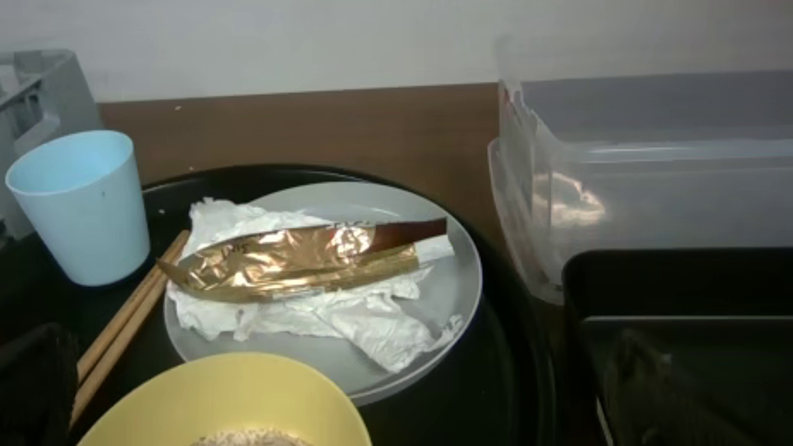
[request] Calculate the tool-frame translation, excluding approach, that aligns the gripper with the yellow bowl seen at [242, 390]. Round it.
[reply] Go 4 cm left and 12 cm down.
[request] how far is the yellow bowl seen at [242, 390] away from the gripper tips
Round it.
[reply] 17 cm, roughly.
